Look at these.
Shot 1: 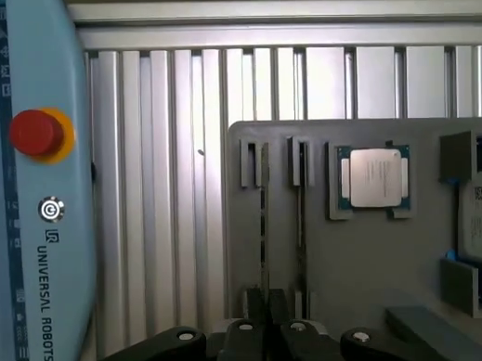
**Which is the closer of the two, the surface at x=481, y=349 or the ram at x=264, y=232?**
The surface at x=481, y=349.

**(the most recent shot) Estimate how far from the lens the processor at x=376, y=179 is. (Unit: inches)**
About 10.5 in.

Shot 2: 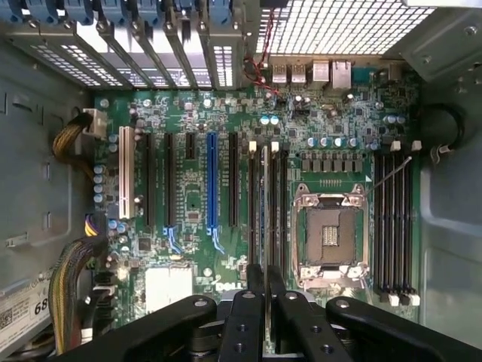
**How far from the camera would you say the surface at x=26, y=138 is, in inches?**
About 8.1 in.

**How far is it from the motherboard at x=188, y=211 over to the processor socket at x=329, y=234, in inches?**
About 5.5 in.

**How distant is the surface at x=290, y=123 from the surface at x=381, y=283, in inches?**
About 7.2 in.

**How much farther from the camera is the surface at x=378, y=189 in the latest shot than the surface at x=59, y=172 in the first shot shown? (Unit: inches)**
1.9 in.

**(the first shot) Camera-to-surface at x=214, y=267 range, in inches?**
About 11.2 in.

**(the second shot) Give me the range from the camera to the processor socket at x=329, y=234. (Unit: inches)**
About 11.5 in.

